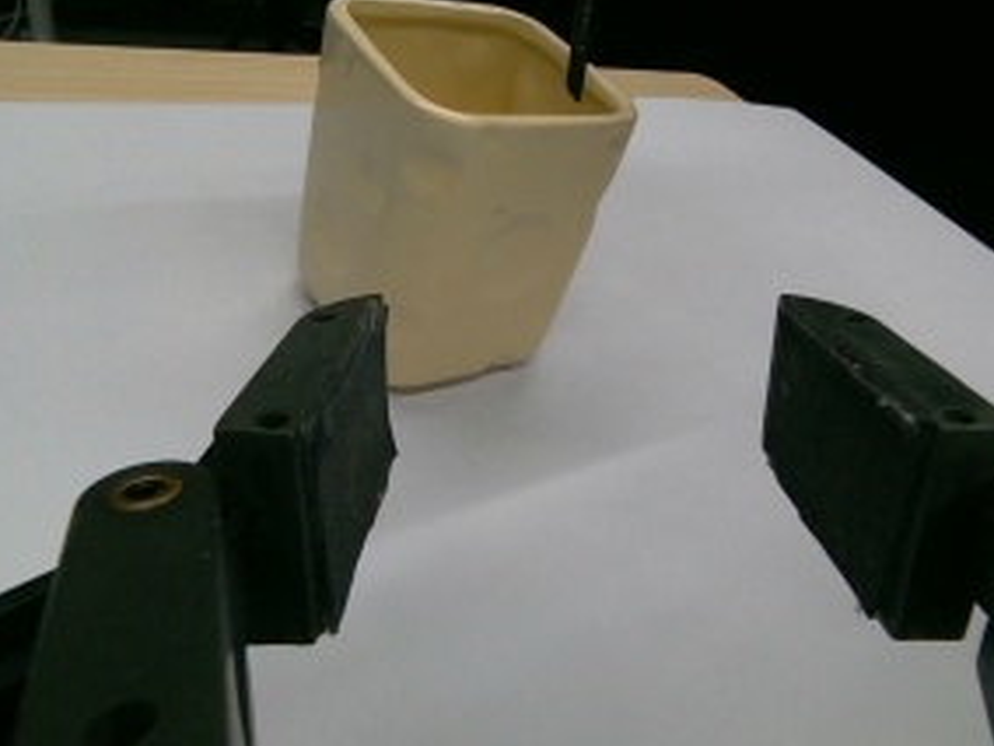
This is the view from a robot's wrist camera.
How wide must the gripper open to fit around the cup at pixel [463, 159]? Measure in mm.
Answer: 100 millimetres
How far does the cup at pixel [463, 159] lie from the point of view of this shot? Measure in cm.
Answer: 20.8 centimetres
